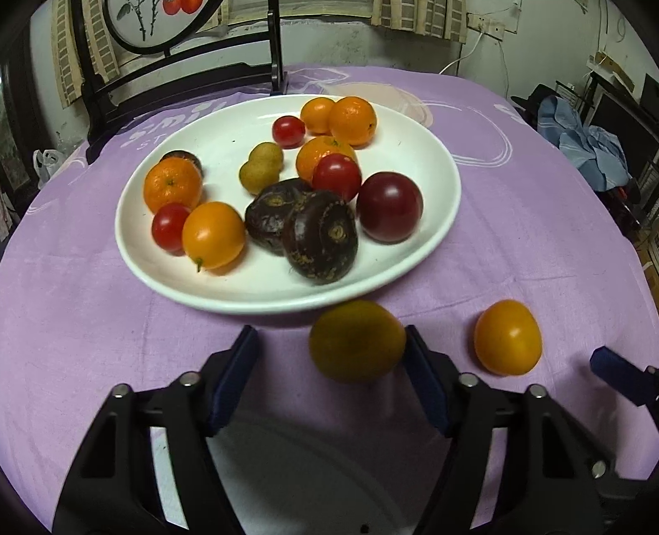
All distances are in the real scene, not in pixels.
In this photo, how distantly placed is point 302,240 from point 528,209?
0.673 ft

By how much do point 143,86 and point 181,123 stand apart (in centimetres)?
86.7

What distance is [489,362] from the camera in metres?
0.10

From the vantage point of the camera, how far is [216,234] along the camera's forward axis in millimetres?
117

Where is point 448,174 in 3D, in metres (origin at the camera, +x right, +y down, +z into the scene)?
(0.082, -0.063, 0.154)

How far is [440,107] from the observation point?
27.0 centimetres

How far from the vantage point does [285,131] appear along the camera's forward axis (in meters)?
0.20

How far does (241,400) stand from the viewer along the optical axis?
105mm

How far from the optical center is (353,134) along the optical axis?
19.8cm

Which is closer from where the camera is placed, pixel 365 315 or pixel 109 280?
pixel 365 315

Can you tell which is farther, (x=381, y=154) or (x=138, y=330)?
(x=381, y=154)

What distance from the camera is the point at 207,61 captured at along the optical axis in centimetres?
64.5

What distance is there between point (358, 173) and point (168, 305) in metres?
0.14

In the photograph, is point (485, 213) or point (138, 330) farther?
point (485, 213)

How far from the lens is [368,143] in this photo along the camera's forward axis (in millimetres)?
219

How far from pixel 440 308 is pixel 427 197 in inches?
2.99

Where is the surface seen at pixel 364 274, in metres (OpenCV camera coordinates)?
(0.018, 0.003, 0.128)

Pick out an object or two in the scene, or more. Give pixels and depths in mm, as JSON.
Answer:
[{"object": "bright orange fruit", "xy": [508, 336], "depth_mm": 94}, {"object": "white oval plate", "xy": [433, 231], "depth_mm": 121}, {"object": "dull yellow-orange fruit", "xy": [356, 340], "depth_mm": 95}]
